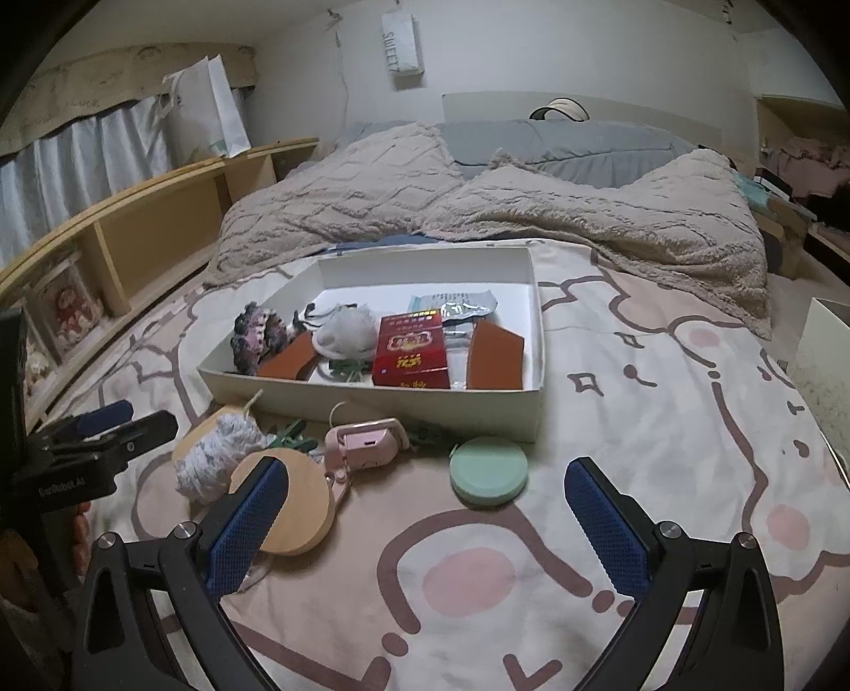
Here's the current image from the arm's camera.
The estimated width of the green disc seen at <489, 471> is 49 mm.
